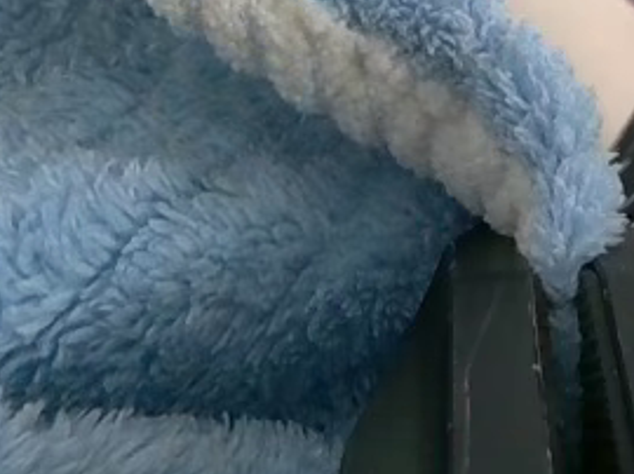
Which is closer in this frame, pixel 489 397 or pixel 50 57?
pixel 489 397

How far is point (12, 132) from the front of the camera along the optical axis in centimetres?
9.3

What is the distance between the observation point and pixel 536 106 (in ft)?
0.248

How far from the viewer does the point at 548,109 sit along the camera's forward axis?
0.248 feet

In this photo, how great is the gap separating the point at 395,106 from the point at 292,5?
0.042 ft

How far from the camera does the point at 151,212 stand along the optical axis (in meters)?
0.089

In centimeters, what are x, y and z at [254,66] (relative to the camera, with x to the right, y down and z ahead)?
(-0.5, -1.5, 8.4)

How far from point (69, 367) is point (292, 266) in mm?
21

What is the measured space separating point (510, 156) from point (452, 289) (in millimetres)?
13

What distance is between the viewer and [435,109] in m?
0.080

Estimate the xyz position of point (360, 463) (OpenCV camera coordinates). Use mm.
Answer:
(3, 15, 65)

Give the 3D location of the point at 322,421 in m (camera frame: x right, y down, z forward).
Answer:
(0.001, 0.018, 0.091)

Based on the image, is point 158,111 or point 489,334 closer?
point 489,334

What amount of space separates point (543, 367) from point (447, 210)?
2.2 centimetres

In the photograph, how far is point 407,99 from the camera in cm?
8.1

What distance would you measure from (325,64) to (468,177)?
0.053 feet

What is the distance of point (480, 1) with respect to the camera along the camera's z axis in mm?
77

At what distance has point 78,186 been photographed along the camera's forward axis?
0.090m

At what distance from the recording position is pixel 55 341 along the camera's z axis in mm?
84

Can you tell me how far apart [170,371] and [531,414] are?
37 mm
